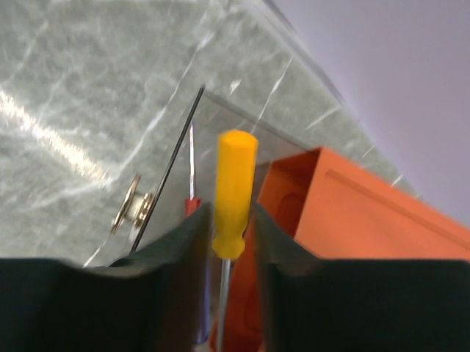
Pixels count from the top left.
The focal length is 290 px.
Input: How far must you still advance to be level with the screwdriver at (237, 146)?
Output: 0.5cm
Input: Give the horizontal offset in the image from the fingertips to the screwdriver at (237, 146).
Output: 0.4cm to the right
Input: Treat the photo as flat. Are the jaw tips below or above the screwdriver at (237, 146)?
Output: below
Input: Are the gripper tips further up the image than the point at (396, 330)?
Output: yes
